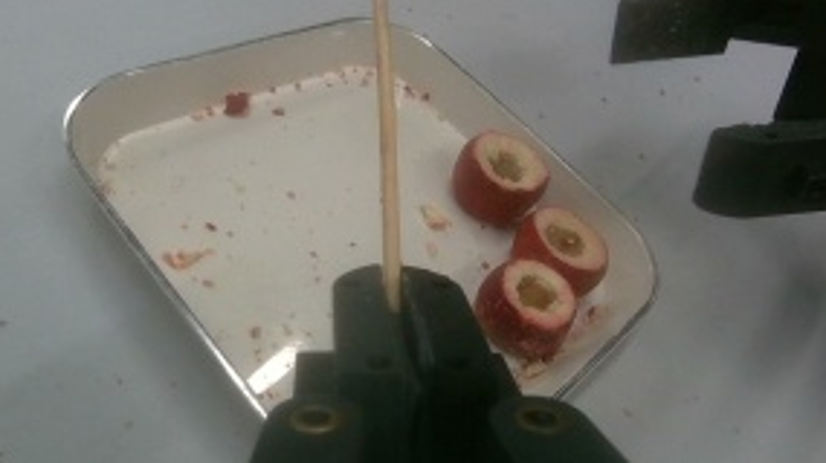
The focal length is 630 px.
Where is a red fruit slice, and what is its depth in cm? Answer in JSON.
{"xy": [499, 183], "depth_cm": 20.2}
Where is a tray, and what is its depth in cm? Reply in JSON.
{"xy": [239, 198], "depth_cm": 19.1}
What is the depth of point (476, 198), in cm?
20.8
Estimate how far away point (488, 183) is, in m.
0.203
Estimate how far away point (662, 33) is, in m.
0.216
